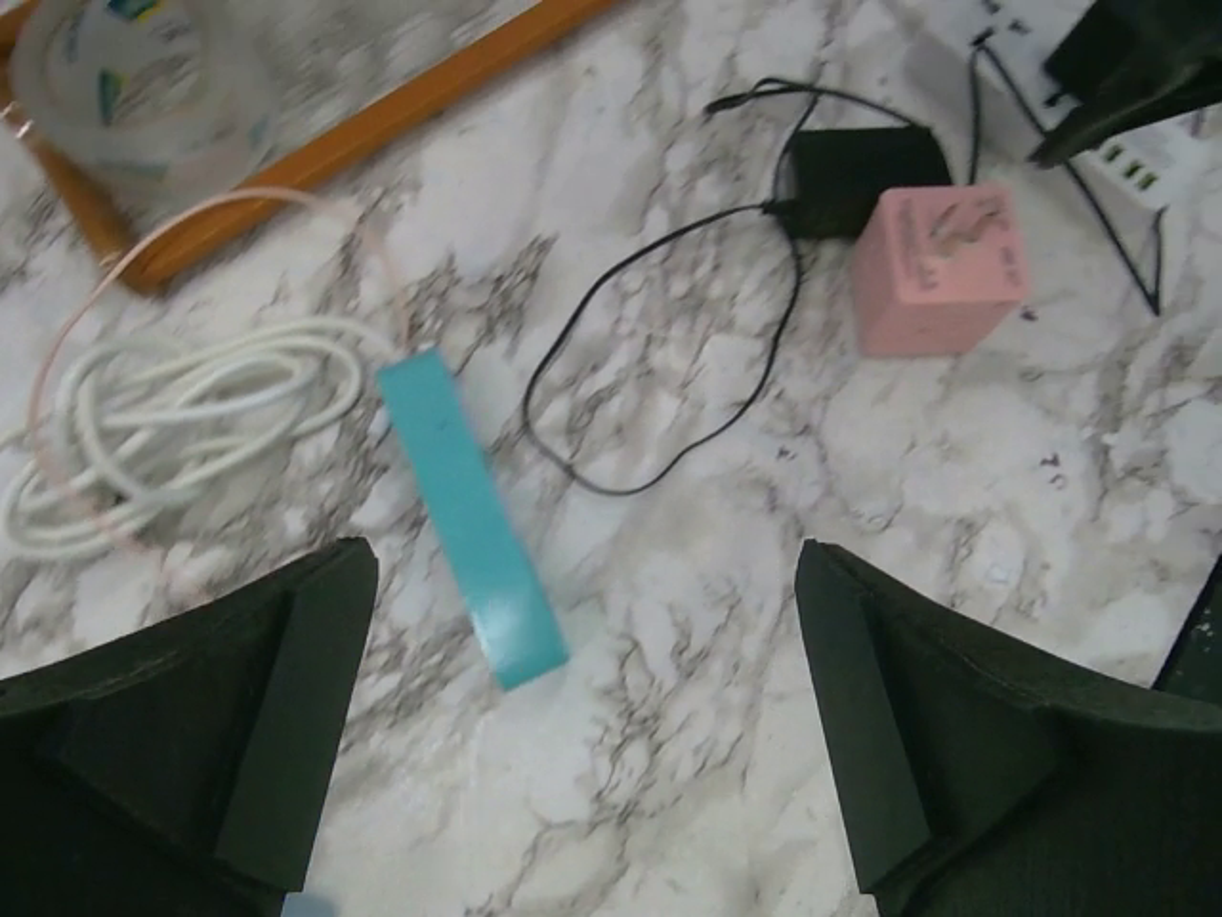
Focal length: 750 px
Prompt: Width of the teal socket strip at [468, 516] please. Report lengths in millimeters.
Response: 32 mm, roughly.

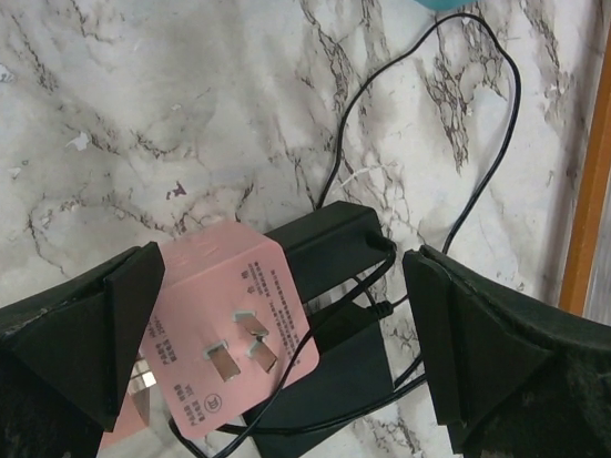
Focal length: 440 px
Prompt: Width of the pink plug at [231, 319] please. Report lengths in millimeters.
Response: 58 mm, roughly.

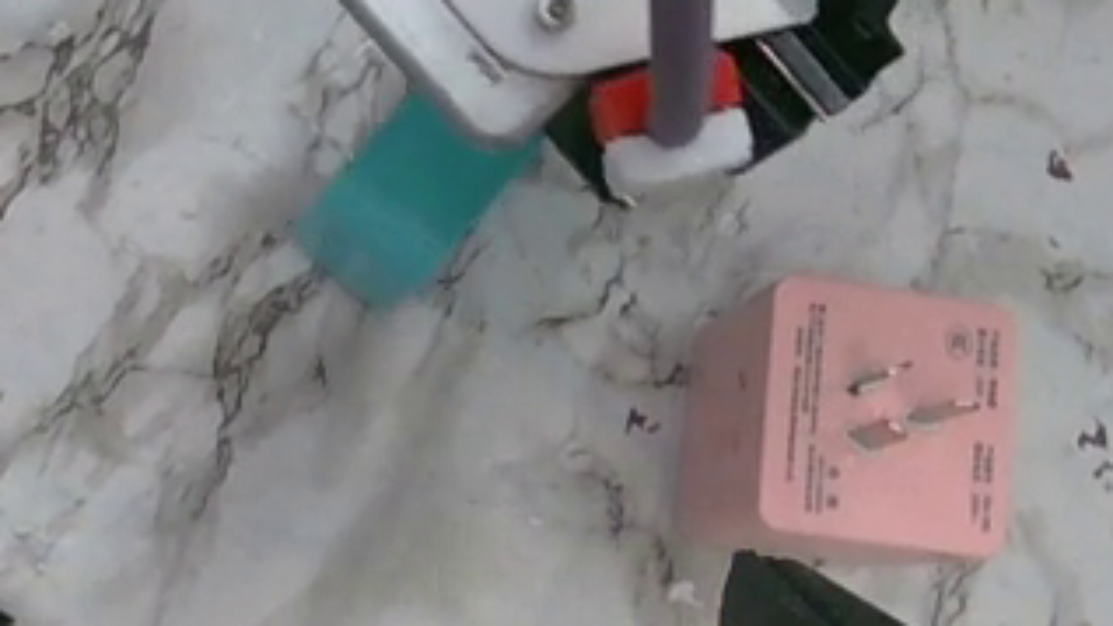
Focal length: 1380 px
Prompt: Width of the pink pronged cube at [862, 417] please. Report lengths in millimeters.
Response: 79 mm, roughly.

